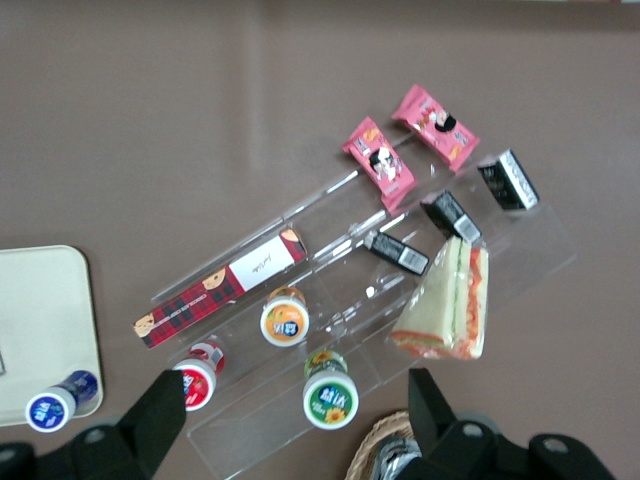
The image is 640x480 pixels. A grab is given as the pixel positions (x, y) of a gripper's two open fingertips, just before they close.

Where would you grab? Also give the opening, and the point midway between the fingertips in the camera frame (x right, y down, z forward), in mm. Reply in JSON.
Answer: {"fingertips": [[211, 263], [237, 304]], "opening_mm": 65, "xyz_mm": [-134, 58, 519]}

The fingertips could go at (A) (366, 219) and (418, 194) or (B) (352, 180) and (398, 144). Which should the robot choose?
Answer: B

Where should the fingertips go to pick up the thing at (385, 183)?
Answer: [[352, 176], [400, 151]]

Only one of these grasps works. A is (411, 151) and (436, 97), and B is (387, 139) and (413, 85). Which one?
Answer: A

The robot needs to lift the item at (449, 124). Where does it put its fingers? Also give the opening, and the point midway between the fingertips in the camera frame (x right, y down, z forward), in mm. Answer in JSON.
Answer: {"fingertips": [[414, 155], [442, 104]], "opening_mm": 85, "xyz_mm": [153, -163, 562]}

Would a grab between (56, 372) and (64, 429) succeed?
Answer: Yes

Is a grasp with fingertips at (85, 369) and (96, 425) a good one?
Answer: No

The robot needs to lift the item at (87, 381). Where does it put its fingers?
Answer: [[43, 381], [78, 422]]

